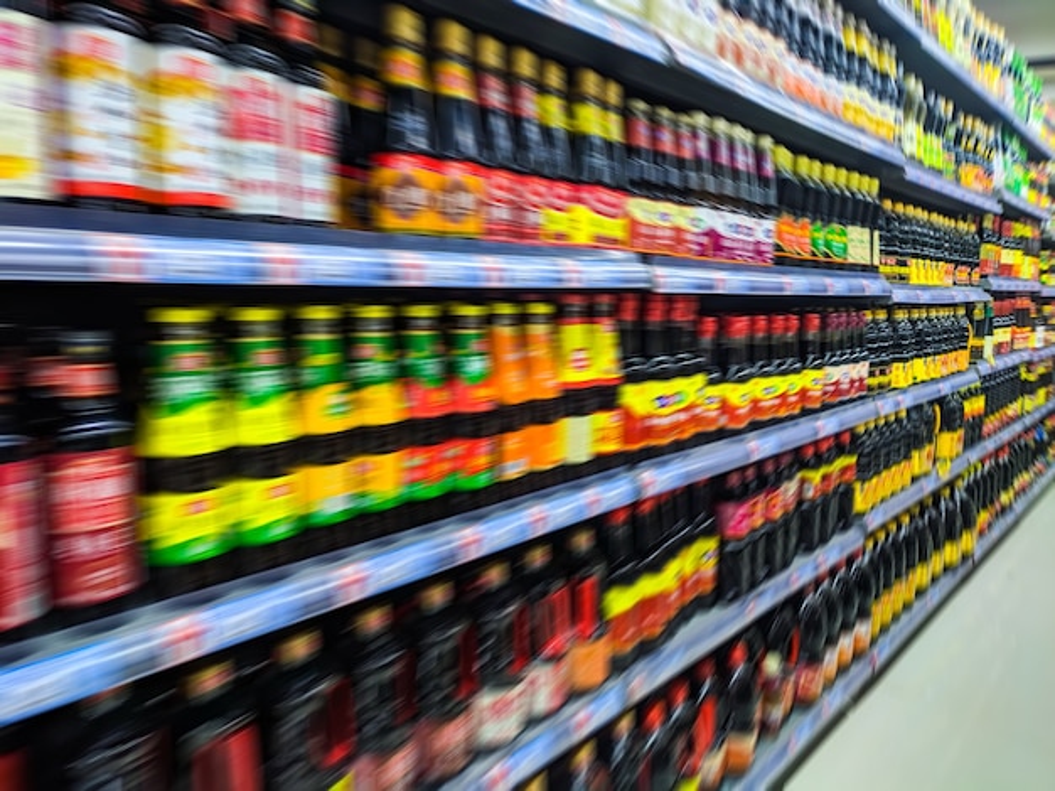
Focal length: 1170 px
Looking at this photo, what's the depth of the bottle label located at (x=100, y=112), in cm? 99.3 cm
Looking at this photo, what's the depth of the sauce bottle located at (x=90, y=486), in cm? 100.6 cm
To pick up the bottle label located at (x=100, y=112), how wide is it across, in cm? 6.3 cm
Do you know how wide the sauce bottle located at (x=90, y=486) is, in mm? 73 mm
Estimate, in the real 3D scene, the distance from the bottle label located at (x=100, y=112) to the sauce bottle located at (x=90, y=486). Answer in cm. 31.8 cm
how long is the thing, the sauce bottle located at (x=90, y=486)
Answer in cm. 24.7 cm
